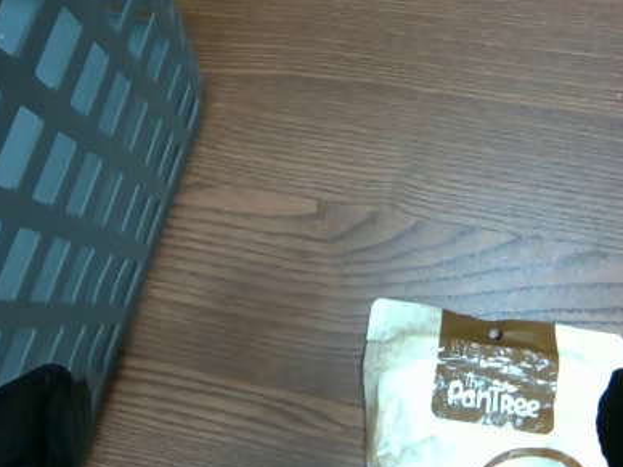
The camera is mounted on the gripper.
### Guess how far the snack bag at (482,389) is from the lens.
31.6 centimetres

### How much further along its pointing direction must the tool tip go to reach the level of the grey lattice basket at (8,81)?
9.4 centimetres

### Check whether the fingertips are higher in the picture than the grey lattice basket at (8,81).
no

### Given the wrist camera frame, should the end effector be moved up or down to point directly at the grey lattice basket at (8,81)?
up

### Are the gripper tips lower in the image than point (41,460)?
no

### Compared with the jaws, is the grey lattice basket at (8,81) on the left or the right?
left

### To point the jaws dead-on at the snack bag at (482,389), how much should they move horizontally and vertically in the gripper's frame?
right 9.4 centimetres and down 16.3 centimetres

